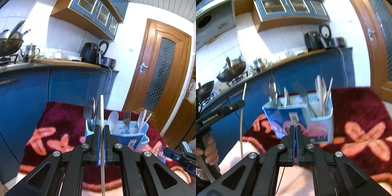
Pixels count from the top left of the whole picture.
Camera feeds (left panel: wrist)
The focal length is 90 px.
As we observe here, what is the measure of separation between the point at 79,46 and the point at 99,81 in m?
0.659

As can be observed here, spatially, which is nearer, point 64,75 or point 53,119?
point 53,119

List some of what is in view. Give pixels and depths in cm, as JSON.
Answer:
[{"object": "thin pale wooden chopstick", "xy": [102, 114], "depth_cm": 13.1}, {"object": "light blue plastic utensil box", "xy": [141, 135], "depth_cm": 19.9}]

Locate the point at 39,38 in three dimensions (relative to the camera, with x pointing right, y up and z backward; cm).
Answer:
(-60.9, 61.7, -66.4)

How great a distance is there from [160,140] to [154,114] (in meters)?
1.214

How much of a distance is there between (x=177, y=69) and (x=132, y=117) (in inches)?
51.30

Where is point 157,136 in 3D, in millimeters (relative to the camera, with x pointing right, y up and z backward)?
(303, -192, -376)

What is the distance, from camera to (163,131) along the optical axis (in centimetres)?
128.9

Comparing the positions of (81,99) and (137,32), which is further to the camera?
(137,32)

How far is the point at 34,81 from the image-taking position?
1.357ft

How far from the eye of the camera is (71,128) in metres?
0.328

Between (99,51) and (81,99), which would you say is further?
(99,51)

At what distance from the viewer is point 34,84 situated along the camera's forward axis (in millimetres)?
420

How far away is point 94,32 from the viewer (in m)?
1.161

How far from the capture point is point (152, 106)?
137.9 cm

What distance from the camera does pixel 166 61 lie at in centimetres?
109.4

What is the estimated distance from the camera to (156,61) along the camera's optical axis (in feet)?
3.844

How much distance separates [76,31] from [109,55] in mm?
728
